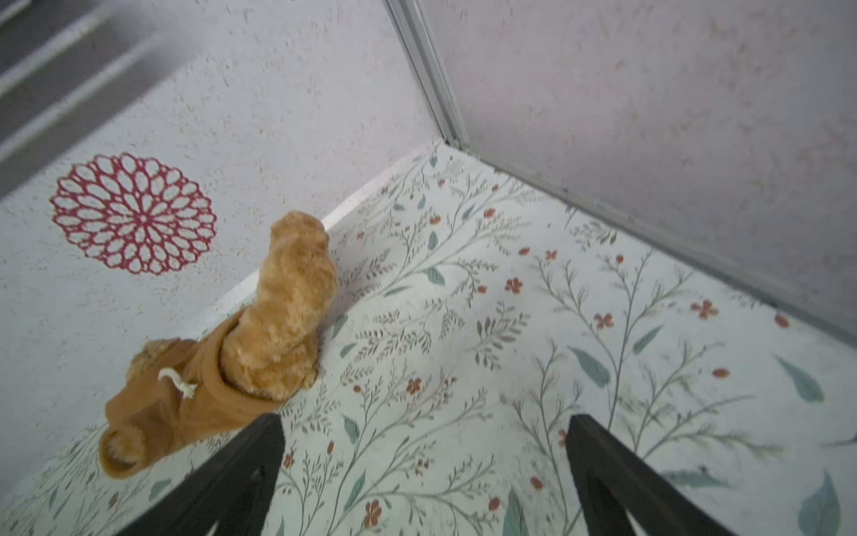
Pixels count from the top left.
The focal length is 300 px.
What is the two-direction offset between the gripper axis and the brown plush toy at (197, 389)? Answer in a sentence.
Move 204 millimetres to the left and 125 millimetres down.
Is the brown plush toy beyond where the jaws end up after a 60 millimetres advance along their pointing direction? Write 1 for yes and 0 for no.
1
